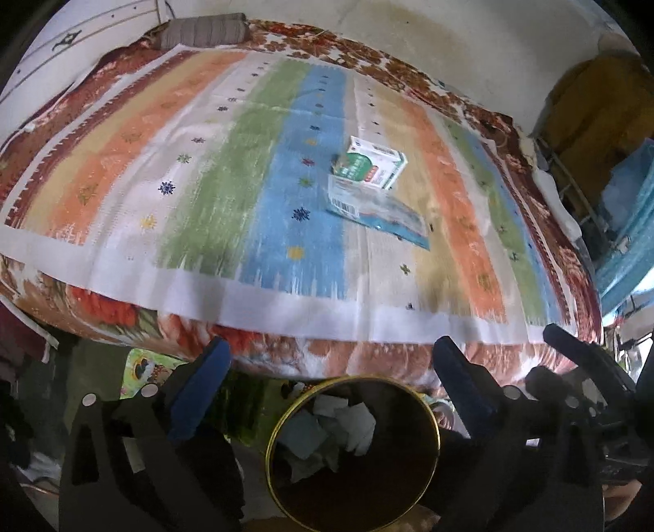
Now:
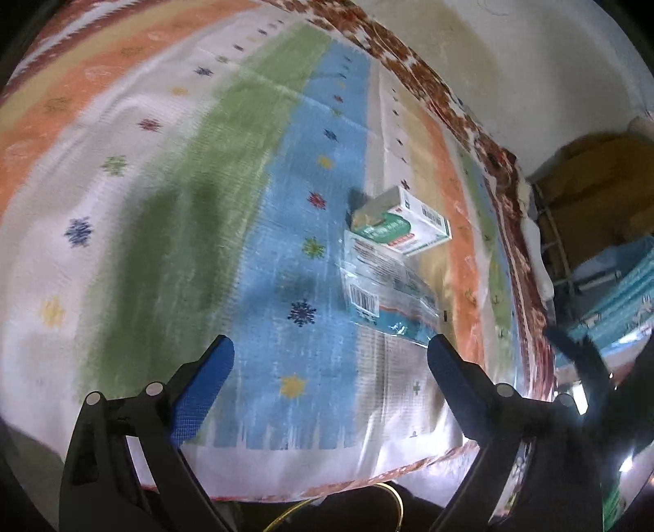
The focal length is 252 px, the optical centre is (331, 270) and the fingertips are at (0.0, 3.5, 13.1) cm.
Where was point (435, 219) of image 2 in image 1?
[388, 151]
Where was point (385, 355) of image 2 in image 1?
[367, 238]
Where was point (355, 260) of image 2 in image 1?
[336, 187]
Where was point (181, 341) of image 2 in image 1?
[226, 225]
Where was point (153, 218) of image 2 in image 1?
[209, 178]
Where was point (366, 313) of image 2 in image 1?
[347, 214]
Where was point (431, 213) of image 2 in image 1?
[383, 148]
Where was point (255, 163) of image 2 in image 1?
[265, 148]
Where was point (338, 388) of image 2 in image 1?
[328, 255]
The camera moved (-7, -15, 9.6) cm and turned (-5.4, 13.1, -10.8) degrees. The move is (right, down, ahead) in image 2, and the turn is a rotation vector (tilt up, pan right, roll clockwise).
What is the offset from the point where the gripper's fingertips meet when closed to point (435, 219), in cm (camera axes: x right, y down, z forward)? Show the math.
In image 1: (388, 151)
Lens distortion: too large to triangulate
Estimated depth ≈ 25.2 cm
Right of the camera ≈ 11.3 cm
Down from the camera ≈ -5.6 cm
Offset = (right, down, depth) - fingertips = (11.3, -5.6, 25.2) - (0.0, 3.5, 13.1) = (11.3, -9.1, 12.1) cm
Between the fingers? no
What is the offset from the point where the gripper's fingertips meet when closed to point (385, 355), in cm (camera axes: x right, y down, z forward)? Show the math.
In image 1: (367, 238)
Lens distortion: small
With the camera's turn undone = (367, 238) rotated by (5.4, -13.1, 10.8) degrees = (317, 216)
Parallax in y = 216 - 355 = -139 px
Pixels from centre = 216 - 270 = -54 px
Depth = (focal length × move down - pixels from centre × move ahead) / parallax = (252 × (-15) - (-54) × 9.6) / (-139) = (-3780 - (-518.4)) / (-139) = -3261.6 / (-139) = 23.5 cm
Right of the camera ≈ 5.4 cm
Down from the camera ≈ 8.3 cm
Offset = (right, down, depth) - fingertips = (5.4, 8.3, 23.5) - (0.0, 3.5, 13.1) = (5.4, 4.8, 10.4) cm
Between the fingers? no
